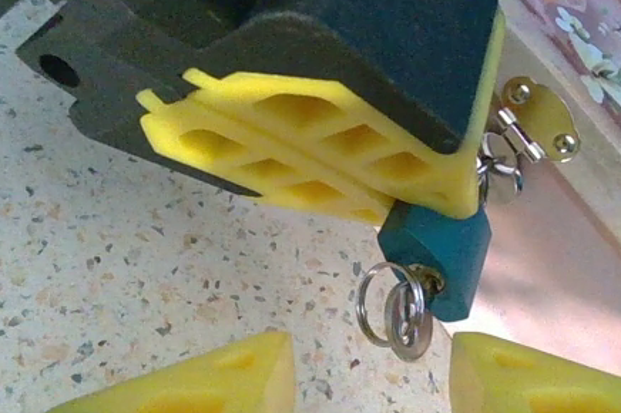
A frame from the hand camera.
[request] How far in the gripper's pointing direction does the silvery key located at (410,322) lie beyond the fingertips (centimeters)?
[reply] 0.7 cm.
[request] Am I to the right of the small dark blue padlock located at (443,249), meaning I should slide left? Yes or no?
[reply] No.
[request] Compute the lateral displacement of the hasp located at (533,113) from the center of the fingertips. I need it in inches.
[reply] Right 1.5 in.
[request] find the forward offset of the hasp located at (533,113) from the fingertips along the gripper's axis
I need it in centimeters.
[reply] 5.2 cm.
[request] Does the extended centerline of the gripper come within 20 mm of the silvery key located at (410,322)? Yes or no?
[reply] Yes.
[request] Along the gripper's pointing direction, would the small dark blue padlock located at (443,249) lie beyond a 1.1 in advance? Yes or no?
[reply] No.
